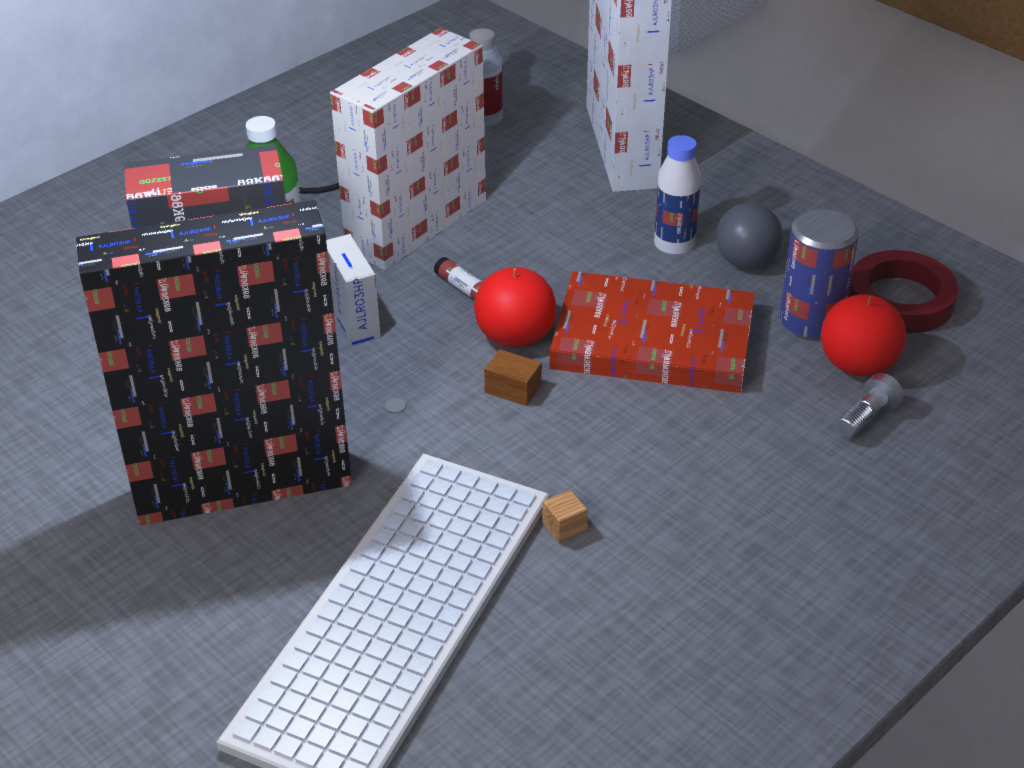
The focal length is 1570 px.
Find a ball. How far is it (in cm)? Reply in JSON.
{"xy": [749, 236], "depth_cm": 165.6}
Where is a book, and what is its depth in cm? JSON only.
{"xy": [653, 331], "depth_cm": 158.8}
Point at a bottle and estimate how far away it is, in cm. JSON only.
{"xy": [678, 197], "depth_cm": 167.7}
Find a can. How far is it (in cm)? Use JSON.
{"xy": [817, 269], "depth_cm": 155.3}
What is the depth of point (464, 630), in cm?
131.5
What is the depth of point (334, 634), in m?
1.307
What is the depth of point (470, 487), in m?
1.437
